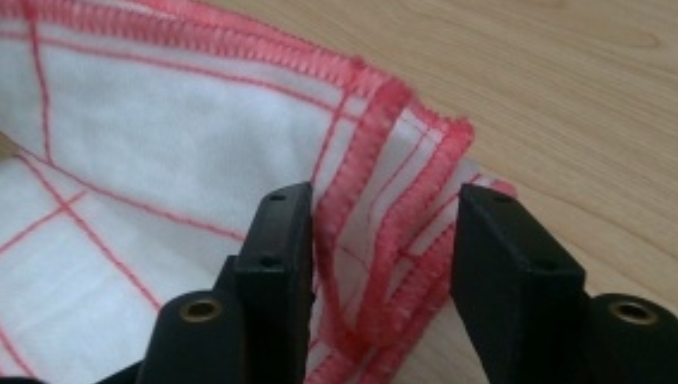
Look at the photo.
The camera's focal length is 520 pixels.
the depth at the surface at (325, 118)? -> 12.2 centimetres
the depth at the surface at (509, 351)? -> 7.6 centimetres
the depth at the surface at (392, 215)? -> 12.1 centimetres
the depth at the surface at (376, 32)? -> 22.2 centimetres
the depth at the surface at (531, 10)? -> 22.9 centimetres
the depth at the surface at (466, 17)? -> 22.6 centimetres
